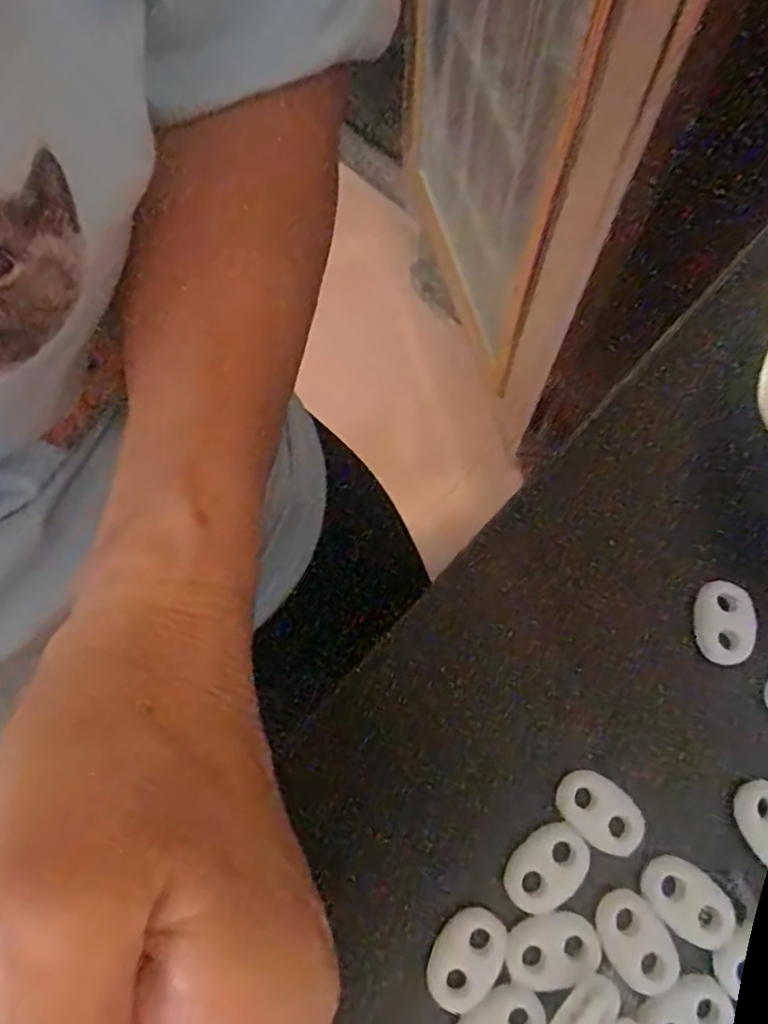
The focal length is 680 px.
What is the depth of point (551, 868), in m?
0.16
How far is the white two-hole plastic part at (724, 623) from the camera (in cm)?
18.4
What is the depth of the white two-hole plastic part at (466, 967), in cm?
16.1
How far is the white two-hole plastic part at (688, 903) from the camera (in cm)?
16.4
